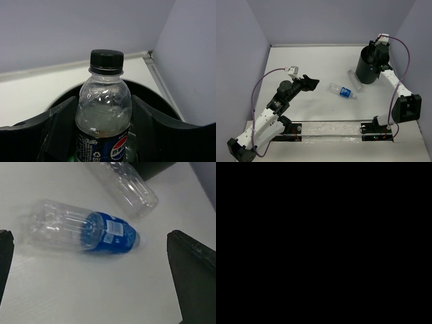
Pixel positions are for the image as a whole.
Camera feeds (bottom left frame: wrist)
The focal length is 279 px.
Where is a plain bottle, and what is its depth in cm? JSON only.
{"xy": [117, 168], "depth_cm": 50.8}
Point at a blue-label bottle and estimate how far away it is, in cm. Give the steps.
Pixel: (84, 229)
Opposite edges: (20, 218), (136, 245)
Size in pixels = sqrt((136 - 20)^2 + (245 - 218)^2) = 119 px
Physical size: about 19.0 cm
Distance = focal length * physical size / size in pixels = 279 * 19.0 / 119 = 44.5 cm
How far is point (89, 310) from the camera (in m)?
0.410
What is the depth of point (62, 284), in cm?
40.1
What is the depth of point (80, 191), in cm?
49.5
